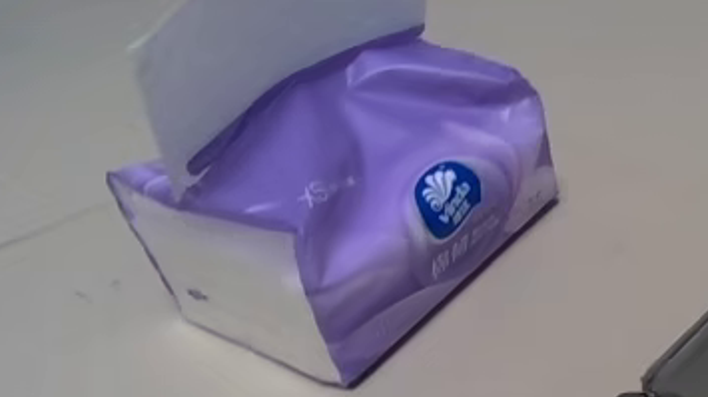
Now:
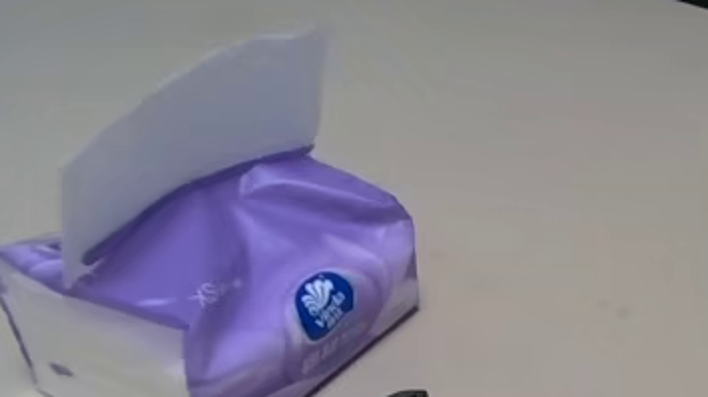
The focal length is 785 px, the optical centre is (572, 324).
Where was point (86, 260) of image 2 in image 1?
[192, 169]
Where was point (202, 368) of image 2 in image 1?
[318, 274]
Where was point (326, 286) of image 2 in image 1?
[448, 177]
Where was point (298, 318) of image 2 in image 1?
[419, 215]
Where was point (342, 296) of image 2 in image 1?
[467, 187]
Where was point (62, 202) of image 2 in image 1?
[152, 104]
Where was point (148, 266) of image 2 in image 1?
[254, 170]
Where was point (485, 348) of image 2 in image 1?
[635, 236]
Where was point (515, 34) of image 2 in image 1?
out of view
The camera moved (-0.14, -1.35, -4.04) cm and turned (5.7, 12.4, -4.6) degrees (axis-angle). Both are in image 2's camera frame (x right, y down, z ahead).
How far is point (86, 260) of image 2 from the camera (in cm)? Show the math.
In image 1: (192, 169)
Lens distortion: small
Without the rotation = (192, 169) rotated by (-5.7, -12.4, 4.6) degrees = (-23, 192)
Shift in x = -23 - 86 = -109 px
Pixels from centre = -23 - 572 = -595 px
Depth = (focal length × move right - pixels from centre × move ahead) / shift = (785 × (-0.14) - (-595) × (-4.04)) / (-109) = (-109.9 - 2403.8) / (-109) = -2513.7 / (-109) = 23.1 cm
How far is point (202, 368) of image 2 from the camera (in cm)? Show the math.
In image 1: (318, 274)
Lens distortion: small
Without the rotation = (318, 274) rotated by (-5.7, -12.4, 4.6) degrees = (116, 322)
Shift in x = 116 - 202 = -86 px
Pixels from centre = 116 - 572 = -456 px
Depth = (focal length × move right - pixels from centre × move ahead) / shift = (785 × (-0.14) - (-456) × (-4.04)) / (-86) = (-109.9 - 1842.24) / (-86) = -1952.14 / (-86) = 22.7 cm
